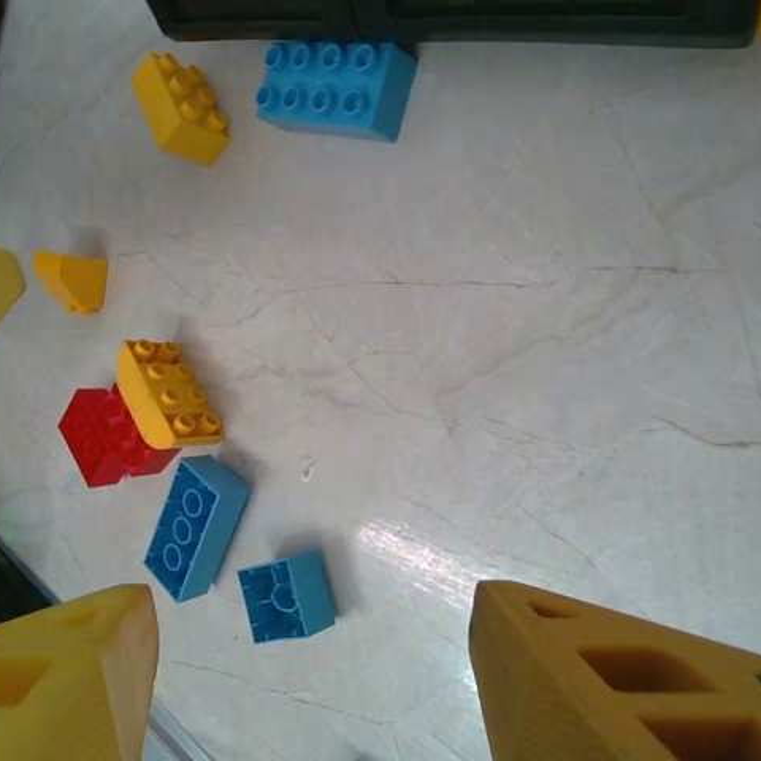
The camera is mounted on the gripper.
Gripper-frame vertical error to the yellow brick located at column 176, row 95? Up by 6.5 centimeters.
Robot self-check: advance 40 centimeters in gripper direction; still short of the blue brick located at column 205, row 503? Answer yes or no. No.
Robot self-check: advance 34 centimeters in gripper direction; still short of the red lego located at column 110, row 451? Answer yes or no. No.
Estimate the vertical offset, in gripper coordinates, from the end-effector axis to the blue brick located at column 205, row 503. Down by 10.6 centimeters.
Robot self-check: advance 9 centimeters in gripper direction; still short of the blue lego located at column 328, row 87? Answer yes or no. Yes.
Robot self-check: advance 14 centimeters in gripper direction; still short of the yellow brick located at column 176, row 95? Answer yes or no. Yes.
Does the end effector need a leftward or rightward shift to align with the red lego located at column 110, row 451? Left.
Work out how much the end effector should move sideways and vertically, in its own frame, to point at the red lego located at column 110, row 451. Left by 10.5 centimeters; down by 10.8 centimeters.
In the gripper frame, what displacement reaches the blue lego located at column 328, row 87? Right by 0.8 centimeters; up by 6.9 centimeters; forward by 20.4 centimeters.
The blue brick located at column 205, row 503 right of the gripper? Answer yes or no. No.
